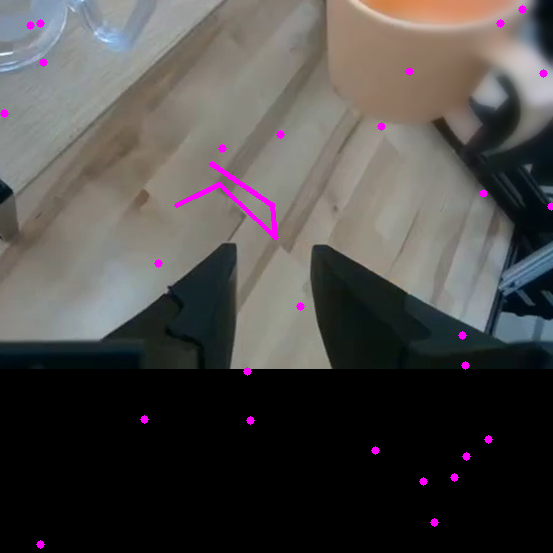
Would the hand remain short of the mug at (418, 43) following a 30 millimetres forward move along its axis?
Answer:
yes
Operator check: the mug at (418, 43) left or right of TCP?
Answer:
right
